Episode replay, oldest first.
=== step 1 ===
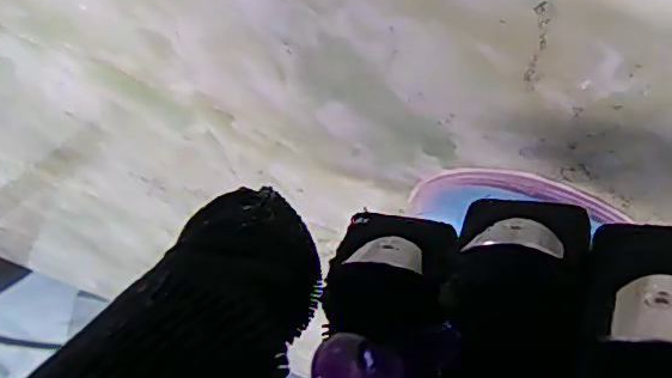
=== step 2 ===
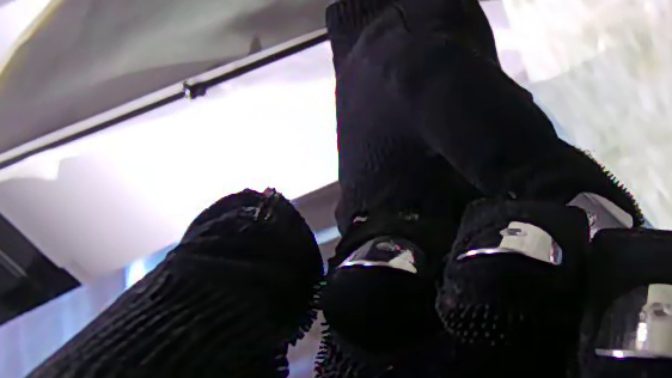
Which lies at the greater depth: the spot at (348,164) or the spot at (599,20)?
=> spot at (599,20)
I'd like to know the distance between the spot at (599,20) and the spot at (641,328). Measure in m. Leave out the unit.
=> 0.595
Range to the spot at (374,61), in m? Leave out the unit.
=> 0.204
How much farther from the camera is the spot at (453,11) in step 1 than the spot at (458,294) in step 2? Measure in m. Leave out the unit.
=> 0.043
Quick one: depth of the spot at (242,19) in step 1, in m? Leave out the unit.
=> 0.171
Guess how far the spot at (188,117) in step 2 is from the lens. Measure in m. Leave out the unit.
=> 2.543
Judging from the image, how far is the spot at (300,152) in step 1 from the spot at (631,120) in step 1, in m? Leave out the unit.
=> 0.109
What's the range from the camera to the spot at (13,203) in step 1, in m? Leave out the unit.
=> 0.427
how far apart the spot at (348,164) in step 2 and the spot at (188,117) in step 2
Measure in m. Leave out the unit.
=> 2.400
